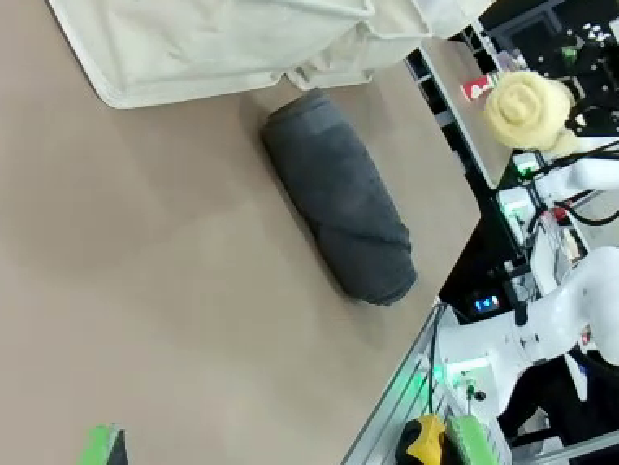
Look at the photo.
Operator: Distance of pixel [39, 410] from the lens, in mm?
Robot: around 263 mm
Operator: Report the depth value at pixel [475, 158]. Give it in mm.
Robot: around 2075 mm
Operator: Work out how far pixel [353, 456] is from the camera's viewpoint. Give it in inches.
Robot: around 28.4 in
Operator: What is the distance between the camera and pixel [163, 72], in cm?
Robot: around 39.4 cm
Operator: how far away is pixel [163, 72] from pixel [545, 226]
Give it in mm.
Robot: around 2348 mm
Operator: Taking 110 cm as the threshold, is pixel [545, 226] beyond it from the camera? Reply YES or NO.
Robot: YES
